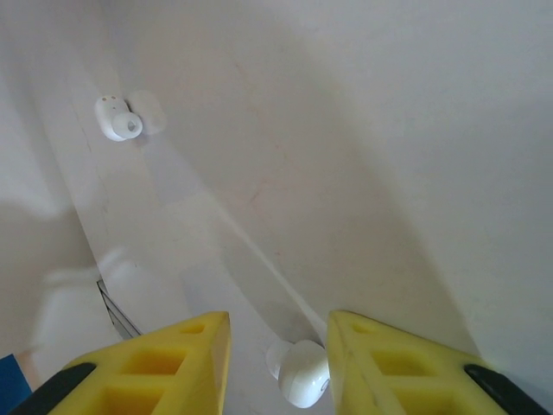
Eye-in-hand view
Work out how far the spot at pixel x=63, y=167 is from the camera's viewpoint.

About 0.392 metres

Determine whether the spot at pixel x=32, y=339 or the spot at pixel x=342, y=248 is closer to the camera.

The spot at pixel x=342, y=248

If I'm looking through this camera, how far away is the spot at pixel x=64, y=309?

About 0.485 metres

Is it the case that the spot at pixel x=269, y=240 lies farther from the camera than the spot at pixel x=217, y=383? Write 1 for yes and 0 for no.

1

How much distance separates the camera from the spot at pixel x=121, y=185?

About 0.222 metres

